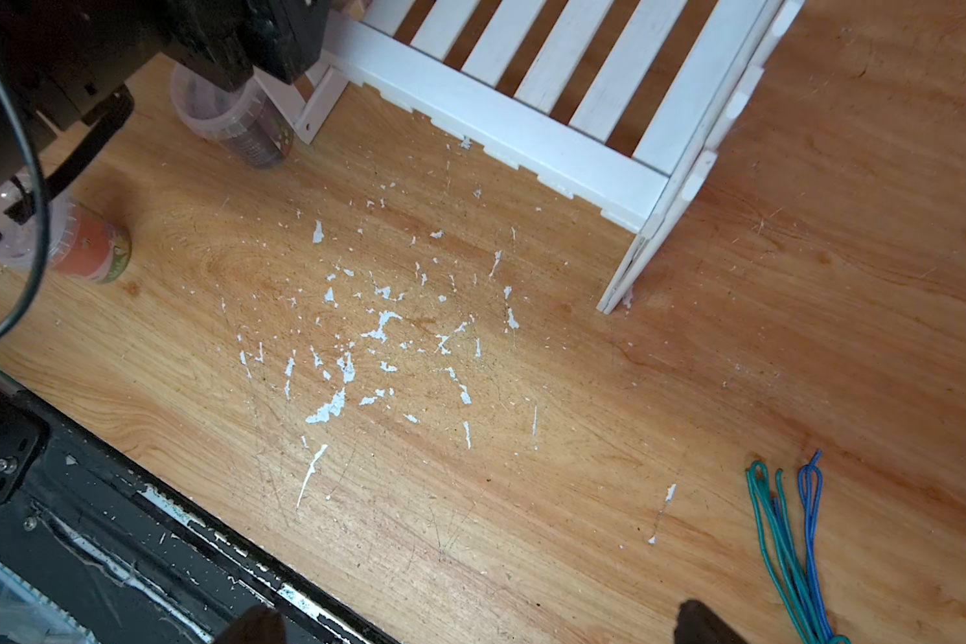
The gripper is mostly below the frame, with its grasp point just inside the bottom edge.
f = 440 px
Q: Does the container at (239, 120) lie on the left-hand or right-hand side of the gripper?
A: left
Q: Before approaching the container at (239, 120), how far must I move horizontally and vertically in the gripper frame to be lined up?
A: 177 mm to the left and 104 mm up
